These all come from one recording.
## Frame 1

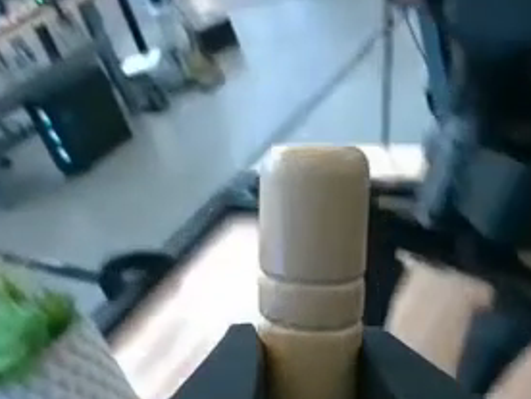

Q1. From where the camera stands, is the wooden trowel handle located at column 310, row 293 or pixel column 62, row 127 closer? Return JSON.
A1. {"estimate": "wooden trowel handle located at column 310, row 293"}

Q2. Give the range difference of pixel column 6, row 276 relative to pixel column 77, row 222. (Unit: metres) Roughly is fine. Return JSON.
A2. {"estimate_m": -2.6}

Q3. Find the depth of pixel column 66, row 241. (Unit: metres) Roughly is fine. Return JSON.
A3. {"estimate_m": 3.0}

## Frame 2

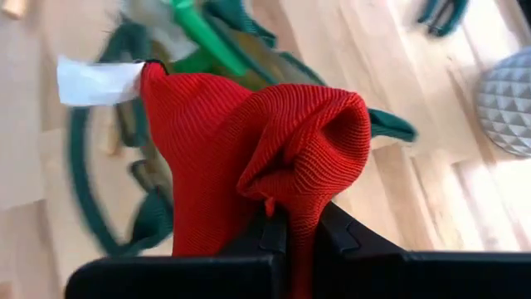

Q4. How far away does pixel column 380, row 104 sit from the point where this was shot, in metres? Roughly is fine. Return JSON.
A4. {"estimate_m": 0.3}

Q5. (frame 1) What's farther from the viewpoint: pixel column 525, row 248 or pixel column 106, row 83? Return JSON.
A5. {"estimate": "pixel column 106, row 83"}

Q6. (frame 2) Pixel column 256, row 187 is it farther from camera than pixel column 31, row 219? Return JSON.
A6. {"estimate": false}

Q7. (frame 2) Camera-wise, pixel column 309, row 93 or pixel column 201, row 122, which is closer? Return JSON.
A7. {"estimate": "pixel column 309, row 93"}

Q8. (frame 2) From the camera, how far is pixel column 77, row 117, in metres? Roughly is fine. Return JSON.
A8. {"estimate_m": 0.3}

